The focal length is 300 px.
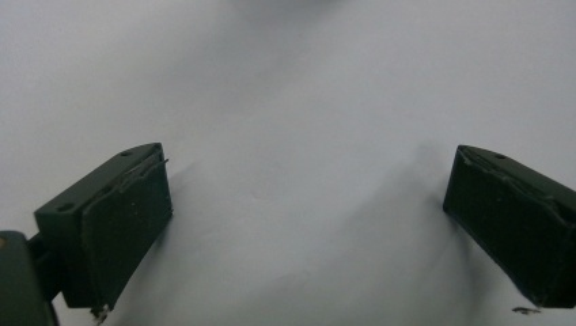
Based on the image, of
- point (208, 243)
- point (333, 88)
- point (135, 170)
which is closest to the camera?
point (135, 170)

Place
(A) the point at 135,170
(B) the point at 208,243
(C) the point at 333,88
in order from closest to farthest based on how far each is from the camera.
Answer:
(A) the point at 135,170 → (B) the point at 208,243 → (C) the point at 333,88

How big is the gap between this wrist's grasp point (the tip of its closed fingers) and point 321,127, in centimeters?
1.6

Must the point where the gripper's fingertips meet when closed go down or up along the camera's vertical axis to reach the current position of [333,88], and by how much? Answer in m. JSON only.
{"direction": "up", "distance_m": 0.032}

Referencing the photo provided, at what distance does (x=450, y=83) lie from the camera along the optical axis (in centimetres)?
12.2

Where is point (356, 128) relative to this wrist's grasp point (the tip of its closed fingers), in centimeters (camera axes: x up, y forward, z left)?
(1.5, 0.0, -1.6)

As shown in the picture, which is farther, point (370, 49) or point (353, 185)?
point (370, 49)

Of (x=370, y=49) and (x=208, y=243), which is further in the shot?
(x=370, y=49)

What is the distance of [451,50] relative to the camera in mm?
129

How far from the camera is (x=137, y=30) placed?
0.423 ft

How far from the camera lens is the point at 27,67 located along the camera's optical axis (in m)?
0.119

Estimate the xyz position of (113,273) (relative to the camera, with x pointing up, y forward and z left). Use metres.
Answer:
(-0.024, 0.063, 0.038)

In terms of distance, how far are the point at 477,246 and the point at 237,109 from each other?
9.6 cm

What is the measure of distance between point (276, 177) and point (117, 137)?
0.198 ft

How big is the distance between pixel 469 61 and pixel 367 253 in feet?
0.316

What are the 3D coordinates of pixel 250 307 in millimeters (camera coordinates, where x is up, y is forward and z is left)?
(-42, 86, 11)

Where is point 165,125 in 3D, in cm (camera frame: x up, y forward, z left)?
(1.4, 11.0, 4.6)

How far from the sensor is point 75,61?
0.396ft

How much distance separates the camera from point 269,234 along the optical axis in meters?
0.095

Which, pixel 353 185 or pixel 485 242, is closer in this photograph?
pixel 485 242

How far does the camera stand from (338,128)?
111 mm

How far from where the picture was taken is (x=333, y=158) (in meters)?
0.106

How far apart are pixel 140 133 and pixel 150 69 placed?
0.030 meters

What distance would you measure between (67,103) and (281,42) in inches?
3.50

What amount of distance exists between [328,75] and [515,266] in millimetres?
89

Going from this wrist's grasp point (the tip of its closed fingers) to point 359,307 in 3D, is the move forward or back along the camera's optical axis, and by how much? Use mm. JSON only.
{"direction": "back", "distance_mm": 25}

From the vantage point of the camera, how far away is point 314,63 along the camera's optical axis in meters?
0.124
